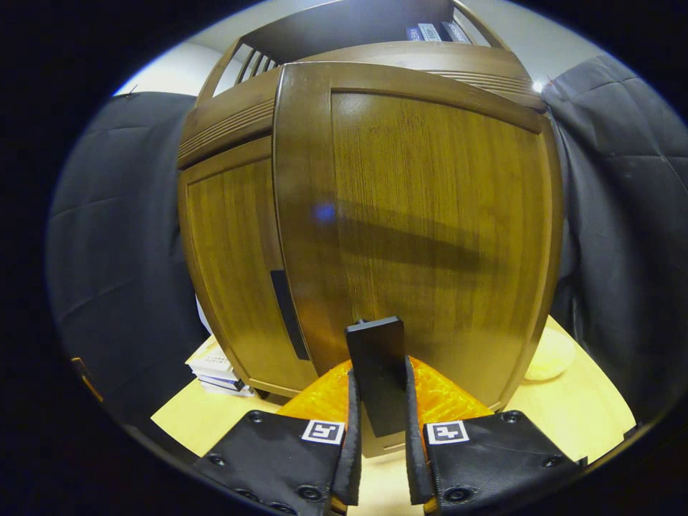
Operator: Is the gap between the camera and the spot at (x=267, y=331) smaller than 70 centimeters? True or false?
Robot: True.
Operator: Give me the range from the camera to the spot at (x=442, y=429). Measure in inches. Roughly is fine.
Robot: Approximately 2 inches.
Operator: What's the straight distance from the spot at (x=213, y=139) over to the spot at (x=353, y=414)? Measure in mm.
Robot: Approximately 409 millimeters.
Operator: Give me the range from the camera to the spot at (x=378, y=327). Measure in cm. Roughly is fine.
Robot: Approximately 11 centimeters.
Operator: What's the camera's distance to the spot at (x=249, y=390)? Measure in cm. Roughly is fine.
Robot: Approximately 49 centimeters.
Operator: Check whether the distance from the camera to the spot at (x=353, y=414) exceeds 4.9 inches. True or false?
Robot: False.
